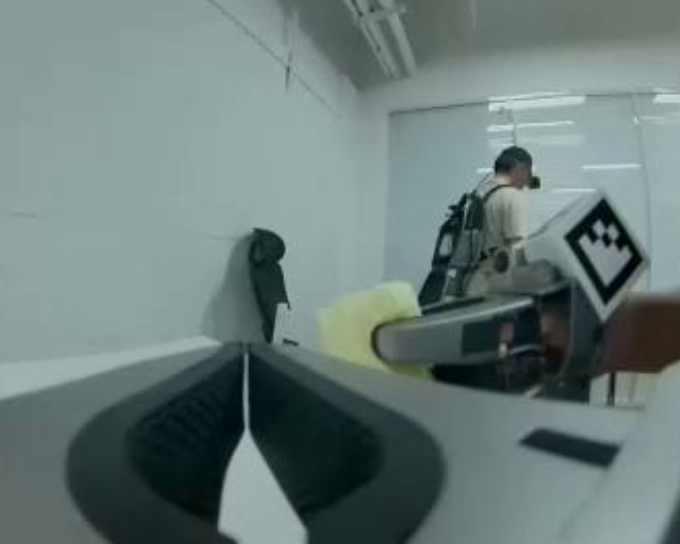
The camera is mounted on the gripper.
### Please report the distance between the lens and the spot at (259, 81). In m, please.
1.44

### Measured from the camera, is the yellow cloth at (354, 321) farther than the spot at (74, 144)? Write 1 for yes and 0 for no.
0

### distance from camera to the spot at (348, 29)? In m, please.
2.69

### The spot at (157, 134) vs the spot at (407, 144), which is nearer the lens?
spot at (157, 134)

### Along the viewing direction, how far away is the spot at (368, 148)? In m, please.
2.99

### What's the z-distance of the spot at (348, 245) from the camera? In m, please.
2.85

